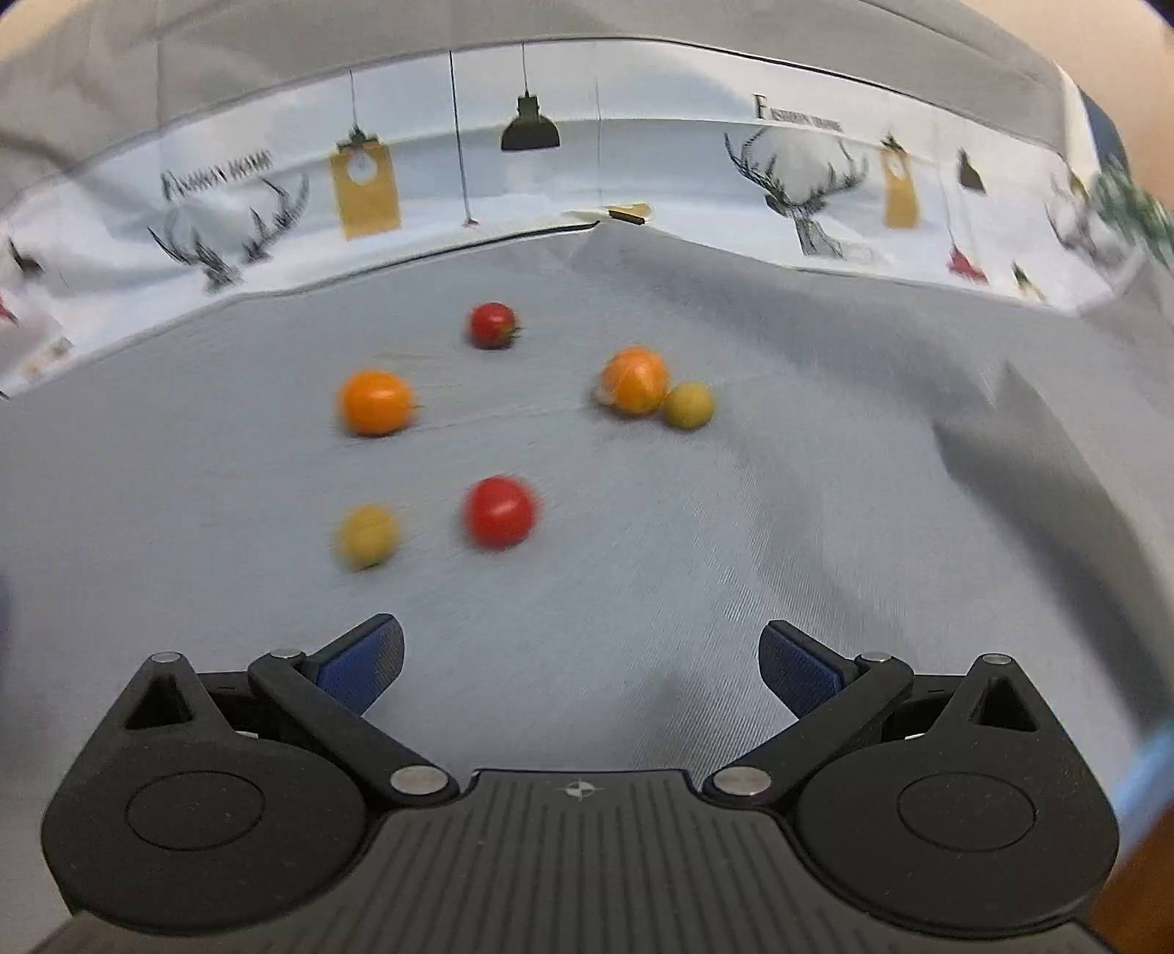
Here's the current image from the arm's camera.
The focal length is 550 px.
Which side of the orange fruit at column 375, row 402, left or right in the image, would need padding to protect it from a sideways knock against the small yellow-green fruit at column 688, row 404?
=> right
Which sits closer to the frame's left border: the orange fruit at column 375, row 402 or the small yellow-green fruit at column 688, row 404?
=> the orange fruit
